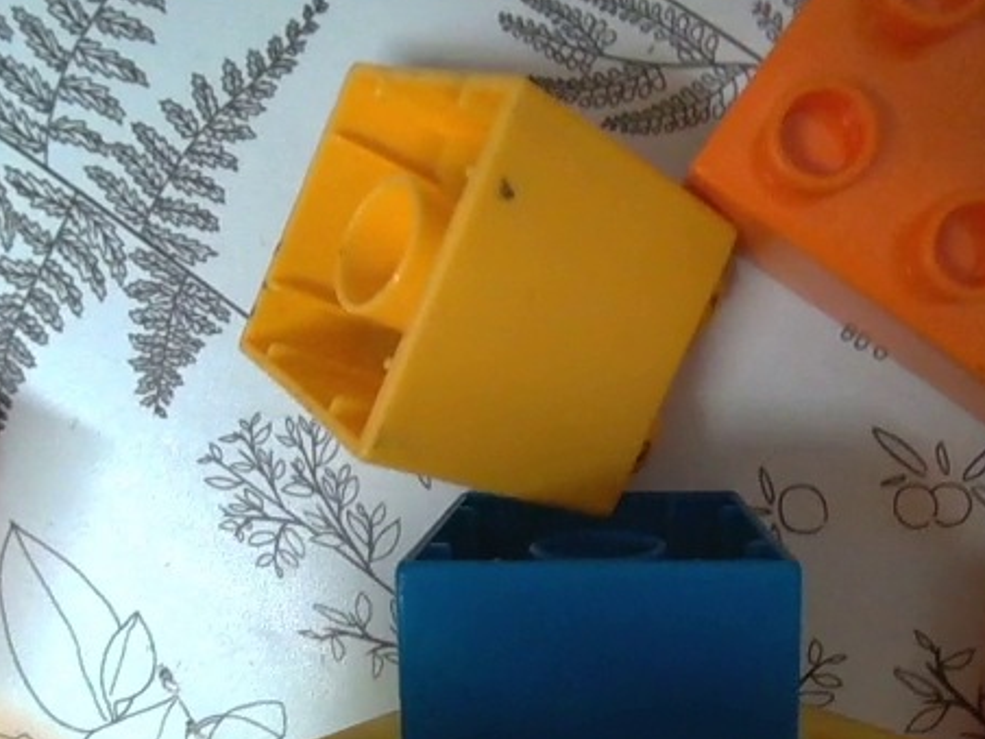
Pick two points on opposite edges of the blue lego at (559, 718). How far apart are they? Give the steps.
True size ≈ 3.1 cm
Endpoints: (402, 718), (796, 718)
Apparent size = 796 − 402 = 394 px
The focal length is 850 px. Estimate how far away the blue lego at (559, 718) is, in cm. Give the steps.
Depth = focal length × true size ÷ apparent size = 850 × 3.1 ÷ 394 = 6.7 cm
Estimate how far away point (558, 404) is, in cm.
7.5
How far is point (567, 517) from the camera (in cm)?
8.6
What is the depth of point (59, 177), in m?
0.094
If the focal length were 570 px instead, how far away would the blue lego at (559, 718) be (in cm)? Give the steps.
Depth = focal length × true size ÷ apparent size = 570 × 3.1 ÷ 394 = 4.5 cm
